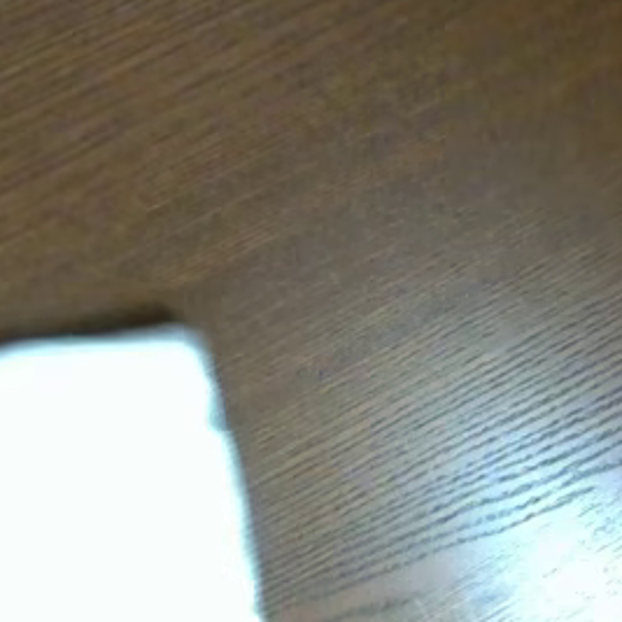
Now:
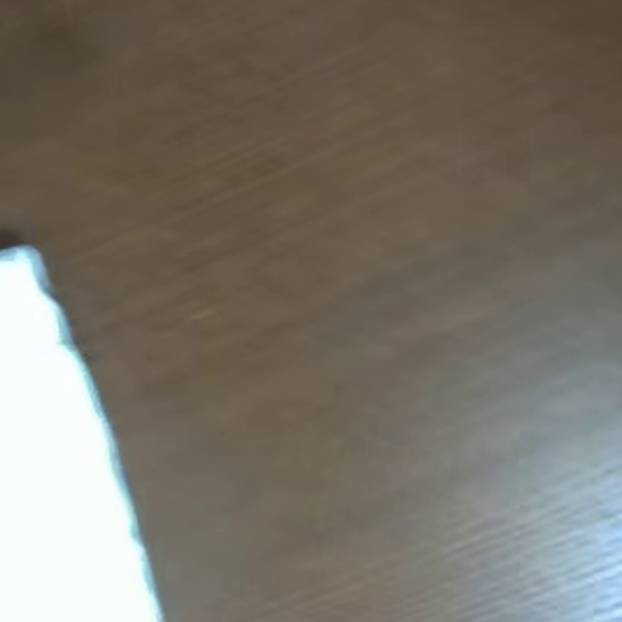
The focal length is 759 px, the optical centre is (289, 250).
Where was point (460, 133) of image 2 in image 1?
[235, 33]
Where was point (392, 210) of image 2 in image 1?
[170, 117]
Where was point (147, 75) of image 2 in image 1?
out of view
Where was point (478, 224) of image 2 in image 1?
[261, 128]
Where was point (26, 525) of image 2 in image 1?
out of view
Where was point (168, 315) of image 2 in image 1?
out of view
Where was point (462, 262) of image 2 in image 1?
[247, 168]
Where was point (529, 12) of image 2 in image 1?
out of view
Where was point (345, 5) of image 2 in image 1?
out of view
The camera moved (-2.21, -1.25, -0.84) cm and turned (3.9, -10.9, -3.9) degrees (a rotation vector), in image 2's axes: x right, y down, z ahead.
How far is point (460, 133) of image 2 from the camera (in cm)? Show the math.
Same point in image 1: (235, 33)
Lens distortion: small
Without the rotation = (235, 33) rotated by (-3.9, 10.9, 3.9) degrees = (393, 89)
Disparity in x = 393 - 460 = -67 px
Pixels from centre = 393 - 289 = 104 px
Depth = (focal length · move right - pixels from centre · move ahead) / disparity = (759 · (-2.21) - 104 · (-0.84)) / (-67) = (-1677.39 - (-87.36)) / (-67) = -1590.03 / (-67) = 23.7 cm
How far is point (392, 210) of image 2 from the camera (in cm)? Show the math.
Same point in image 1: (170, 117)
Lens distortion: small
Without the rotation = (170, 117) rotated by (-3.9, 10.9, 3.9) degrees = (323, 168)
Disparity in x = 323 - 392 = -69 px
Pixels from centre = 323 - 289 = 34 px
Depth = (focal length · move right - pixels from centre · move ahead) / disparity = (759 · (-2.21) - 34 · (-0.84)) / (-69) = (-1677.39 - (-28.56)) / (-69) = -1648.83 / (-69) = 23.9 cm
